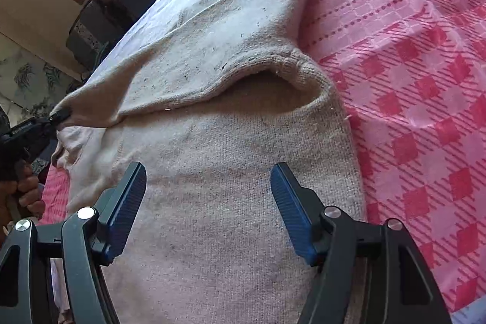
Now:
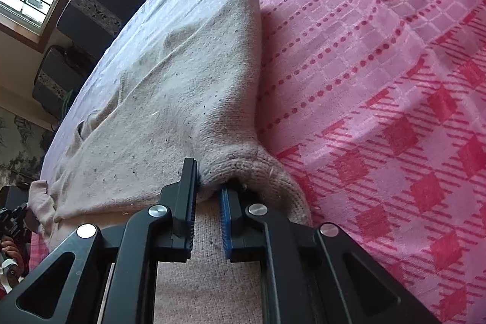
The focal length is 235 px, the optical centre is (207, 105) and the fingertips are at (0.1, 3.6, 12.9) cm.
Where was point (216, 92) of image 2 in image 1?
[266, 16]
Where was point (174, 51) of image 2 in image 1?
out of view
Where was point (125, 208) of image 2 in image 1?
[170, 104]
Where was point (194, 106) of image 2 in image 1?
[249, 25]
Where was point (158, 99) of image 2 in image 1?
[216, 24]
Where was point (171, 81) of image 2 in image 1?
[230, 12]
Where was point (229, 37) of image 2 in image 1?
out of view
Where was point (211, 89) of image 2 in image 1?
[263, 14]
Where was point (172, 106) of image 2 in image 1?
[228, 26]
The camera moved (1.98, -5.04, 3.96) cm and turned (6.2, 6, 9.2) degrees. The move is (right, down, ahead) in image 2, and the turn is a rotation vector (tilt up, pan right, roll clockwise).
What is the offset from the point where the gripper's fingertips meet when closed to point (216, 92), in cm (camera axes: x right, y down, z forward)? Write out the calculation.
Match in image 1: (266, 16)
Lens distortion: too large to triangulate
Depth ≈ 13.4 cm
Right of the camera = (x - centre x) · depth / focal length = (216 - 207) · 13.4 / 235 = 0.5 cm
Down from the camera = (y - centre y) · depth / focal length = (92 - 105) · 13.4 / 235 = -0.7 cm
From the fingertips = (right, down, depth) - fingertips = (0.5, -0.7, 13.4) - (0.1, 3.6, 12.9) = (0.4, -4.3, 0.5) cm
If I closed now, would that point be between the fingertips? no
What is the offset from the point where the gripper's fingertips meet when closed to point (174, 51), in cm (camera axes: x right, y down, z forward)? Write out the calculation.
Match in image 1: out of view, so can't triangulate
Depth ≈ 20.3 cm
Right of the camera = (x - centre x) · depth / focal length = (174 - 207) · 20.3 / 235 = -2.9 cm
Down from the camera = (y - centre y) · depth / focal length = (51 - 105) · 20.3 / 235 = -4.7 cm
From the fingertips = (right, down, depth) - fingertips = (-2.9, -4.7, 20.3) - (0.1, 3.6, 12.9) = (-3.0, -8.3, 7.4) cm
If I closed now, would that point be between the fingertips? no
